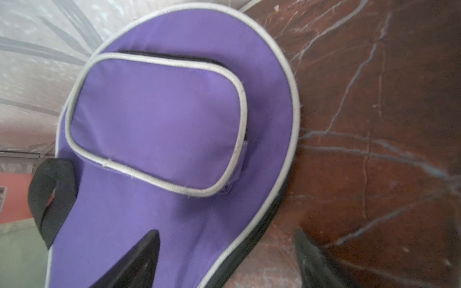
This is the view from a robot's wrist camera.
how much do we translate the arm in the plane normal to the approach direction to target the purple case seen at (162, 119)
A rough figure will do. Answer: left by 44mm; up by 52mm
How far forward along the approach axis does the purple case sit relative to the gripper's fingertips? A rough figure will do. Answer: 44mm
